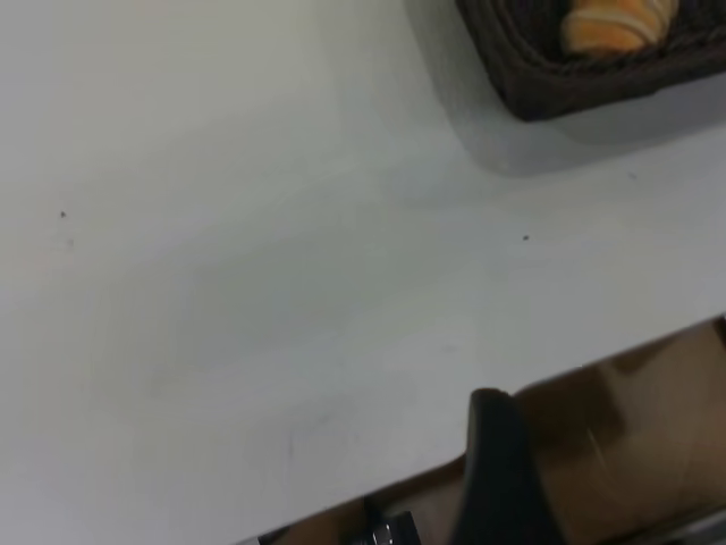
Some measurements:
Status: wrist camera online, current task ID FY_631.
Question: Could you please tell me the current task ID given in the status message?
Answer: FY_631

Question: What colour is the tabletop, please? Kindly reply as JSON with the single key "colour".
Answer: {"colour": "white"}

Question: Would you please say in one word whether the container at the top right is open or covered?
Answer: Open

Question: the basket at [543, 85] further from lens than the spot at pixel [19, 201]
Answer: No.

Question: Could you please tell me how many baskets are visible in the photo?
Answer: There is one basket visible.

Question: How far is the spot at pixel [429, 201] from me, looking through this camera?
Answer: 46.2 centimetres.

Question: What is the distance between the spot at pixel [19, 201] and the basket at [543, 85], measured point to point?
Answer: 34.0 centimetres.

